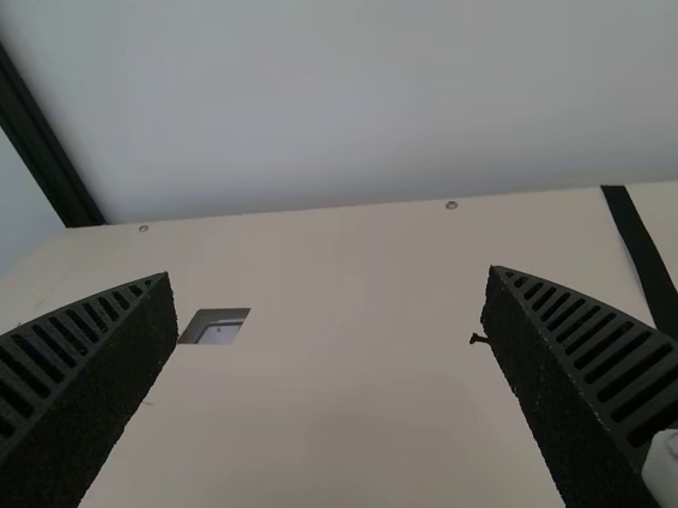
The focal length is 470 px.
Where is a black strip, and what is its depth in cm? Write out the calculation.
Position in the image: (1, 86)
Edges: (6, 135), (41, 114)
Size in the image = sqrt((41 - 6)^2 + (135 - 114)^2) = 41 px
Actual size ≈ 5.4 cm
Distance from the camera = focal length * actual size / size in the image = 470 * 5.4 / 41 = 61.9 cm
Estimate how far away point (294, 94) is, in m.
0.578
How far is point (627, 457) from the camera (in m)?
0.065
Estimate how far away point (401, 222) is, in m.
0.551
